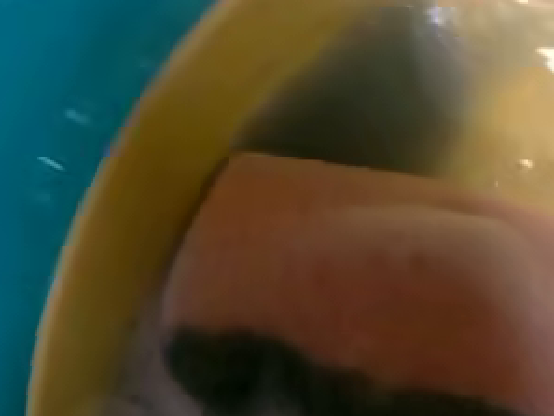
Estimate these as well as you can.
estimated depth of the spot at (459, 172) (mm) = 77
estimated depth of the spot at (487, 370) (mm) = 56
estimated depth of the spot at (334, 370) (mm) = 60
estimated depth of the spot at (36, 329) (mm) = 88
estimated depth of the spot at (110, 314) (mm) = 82
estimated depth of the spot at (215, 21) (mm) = 76
